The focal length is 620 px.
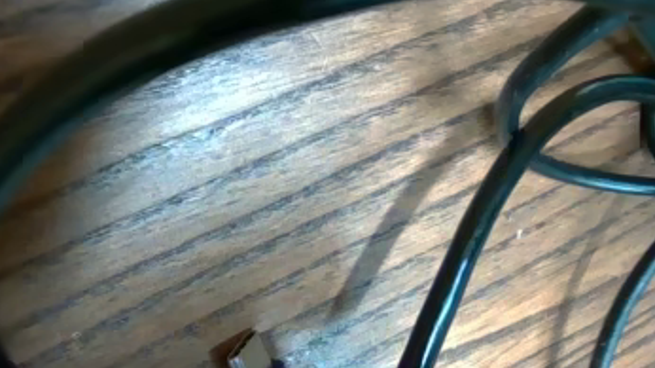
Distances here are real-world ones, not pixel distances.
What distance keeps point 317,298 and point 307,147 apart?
2.6 cm

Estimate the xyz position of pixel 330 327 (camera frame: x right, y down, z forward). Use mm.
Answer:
(1, 25, 108)

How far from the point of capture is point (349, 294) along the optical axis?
10.8 cm

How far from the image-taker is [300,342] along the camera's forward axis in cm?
10.6

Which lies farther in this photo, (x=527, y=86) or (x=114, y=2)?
(x=527, y=86)

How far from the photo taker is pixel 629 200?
13.4 cm

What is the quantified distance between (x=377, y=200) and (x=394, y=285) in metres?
0.017

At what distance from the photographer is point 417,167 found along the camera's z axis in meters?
0.108

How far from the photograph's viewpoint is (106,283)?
9.1 cm

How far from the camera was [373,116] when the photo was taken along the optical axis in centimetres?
10.2

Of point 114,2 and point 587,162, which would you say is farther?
point 587,162

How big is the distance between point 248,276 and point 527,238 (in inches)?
2.30

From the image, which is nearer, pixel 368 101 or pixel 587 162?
pixel 368 101

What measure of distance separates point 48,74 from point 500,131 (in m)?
0.074

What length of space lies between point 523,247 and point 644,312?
0.050 metres

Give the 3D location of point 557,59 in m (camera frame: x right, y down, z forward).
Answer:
(0.042, -0.023, 0.110)

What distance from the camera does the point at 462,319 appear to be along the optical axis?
121mm

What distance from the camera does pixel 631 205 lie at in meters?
0.134

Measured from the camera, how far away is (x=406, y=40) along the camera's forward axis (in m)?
0.101

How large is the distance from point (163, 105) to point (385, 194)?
3.9 cm

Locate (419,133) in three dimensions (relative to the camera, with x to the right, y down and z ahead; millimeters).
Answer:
(16, -9, 106)
